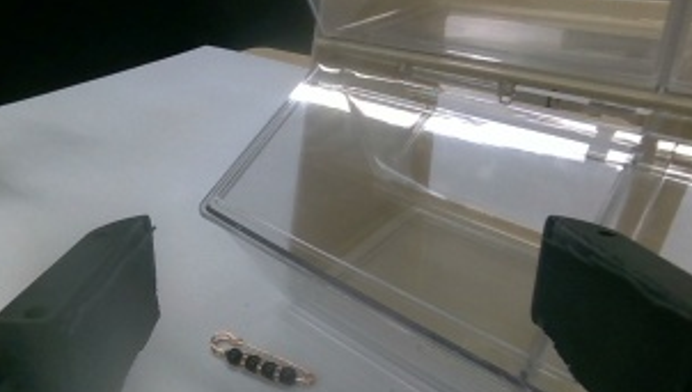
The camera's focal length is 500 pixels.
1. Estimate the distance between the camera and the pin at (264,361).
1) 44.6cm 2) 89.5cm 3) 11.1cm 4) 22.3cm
4)
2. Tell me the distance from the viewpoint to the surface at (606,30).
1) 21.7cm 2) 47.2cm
1)
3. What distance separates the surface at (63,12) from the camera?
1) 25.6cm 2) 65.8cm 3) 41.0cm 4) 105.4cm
4)
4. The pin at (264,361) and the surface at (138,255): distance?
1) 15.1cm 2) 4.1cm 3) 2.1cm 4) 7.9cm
1)
